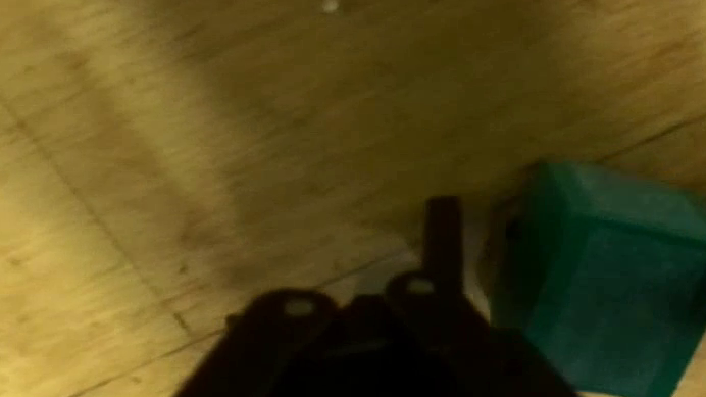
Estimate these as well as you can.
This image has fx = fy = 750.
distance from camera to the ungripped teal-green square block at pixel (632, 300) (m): 0.136
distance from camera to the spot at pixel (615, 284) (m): 0.134
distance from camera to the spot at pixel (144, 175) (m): 0.155
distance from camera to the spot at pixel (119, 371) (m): 0.174
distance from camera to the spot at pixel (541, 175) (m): 0.148
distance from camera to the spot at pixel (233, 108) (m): 0.148
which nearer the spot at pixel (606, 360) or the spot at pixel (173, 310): spot at pixel (606, 360)
